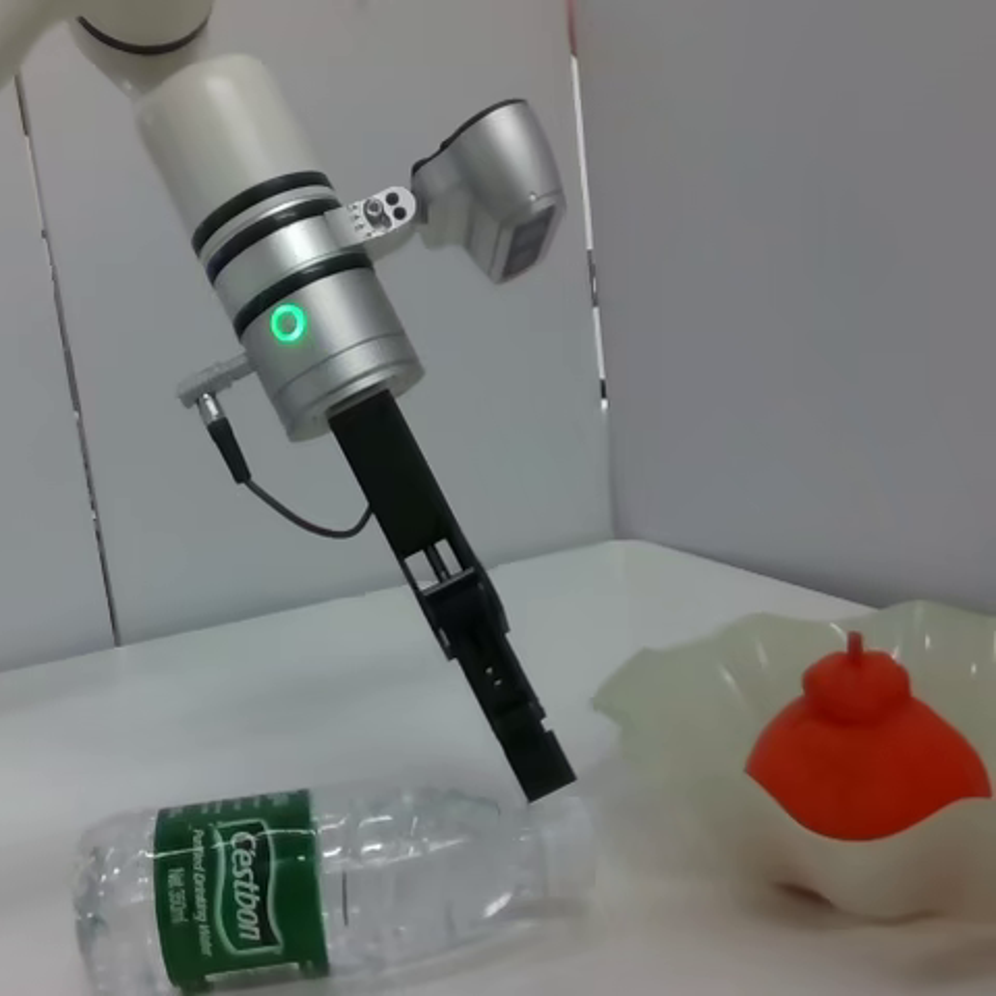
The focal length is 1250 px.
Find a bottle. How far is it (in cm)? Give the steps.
Position in the image: (357, 880)
Opposite edges: (75, 906), (592, 860)
Apparent span = √((592 − 75)² + (906 − 860)²) = 519 px
Physical span ≈ 17.6 cm
Depth = focal length × physical span / apparent span = 1250 × 17.6 / 519 = 42.4 cm
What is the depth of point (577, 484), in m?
0.976
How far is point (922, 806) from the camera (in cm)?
41.5
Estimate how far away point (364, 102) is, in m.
0.862
